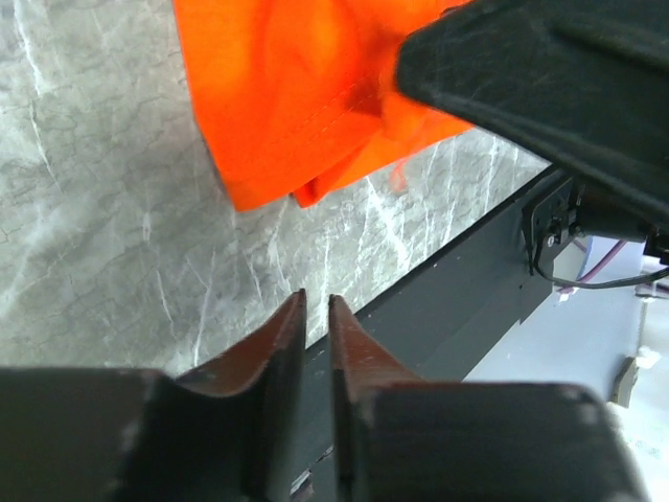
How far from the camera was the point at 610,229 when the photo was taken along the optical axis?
37.2 centimetres

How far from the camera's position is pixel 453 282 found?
0.985ft

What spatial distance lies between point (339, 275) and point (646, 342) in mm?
831

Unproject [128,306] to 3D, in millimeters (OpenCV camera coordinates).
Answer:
(-81, 21, 160)

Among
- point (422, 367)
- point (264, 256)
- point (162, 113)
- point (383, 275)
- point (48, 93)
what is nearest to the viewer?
point (48, 93)

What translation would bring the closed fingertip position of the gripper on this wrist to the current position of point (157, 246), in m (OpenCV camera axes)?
(-0.064, -0.021, 0.013)

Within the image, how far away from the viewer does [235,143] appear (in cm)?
16.5

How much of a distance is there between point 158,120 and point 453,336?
0.25 metres

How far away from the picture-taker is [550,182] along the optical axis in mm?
369

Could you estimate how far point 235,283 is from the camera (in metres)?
0.19

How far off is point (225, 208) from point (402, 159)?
4.54 inches

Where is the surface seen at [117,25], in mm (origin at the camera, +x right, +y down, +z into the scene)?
(-74, -78, 138)

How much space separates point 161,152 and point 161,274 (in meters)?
0.05

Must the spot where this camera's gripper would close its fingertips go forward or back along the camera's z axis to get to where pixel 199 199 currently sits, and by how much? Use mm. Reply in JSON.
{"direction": "forward", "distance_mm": 20}

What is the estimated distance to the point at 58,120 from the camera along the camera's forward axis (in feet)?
0.44

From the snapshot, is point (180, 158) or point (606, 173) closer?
point (606, 173)

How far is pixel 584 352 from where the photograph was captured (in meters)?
0.55

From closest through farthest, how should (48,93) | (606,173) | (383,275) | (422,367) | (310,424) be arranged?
(606,173) < (48,93) < (310,424) < (383,275) < (422,367)

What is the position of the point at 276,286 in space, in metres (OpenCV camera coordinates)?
(-0.028, 0.016, 0.203)

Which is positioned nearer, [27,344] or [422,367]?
[27,344]

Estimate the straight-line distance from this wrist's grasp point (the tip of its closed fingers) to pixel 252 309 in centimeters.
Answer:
5.9

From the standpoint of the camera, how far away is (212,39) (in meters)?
0.15

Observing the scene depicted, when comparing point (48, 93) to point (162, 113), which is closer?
point (48, 93)

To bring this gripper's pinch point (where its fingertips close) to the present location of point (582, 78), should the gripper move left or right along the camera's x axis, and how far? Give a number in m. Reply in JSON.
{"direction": "right", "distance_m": 0.052}

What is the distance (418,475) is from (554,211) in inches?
15.50

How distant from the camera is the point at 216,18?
15.2 centimetres

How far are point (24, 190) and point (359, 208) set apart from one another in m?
0.15
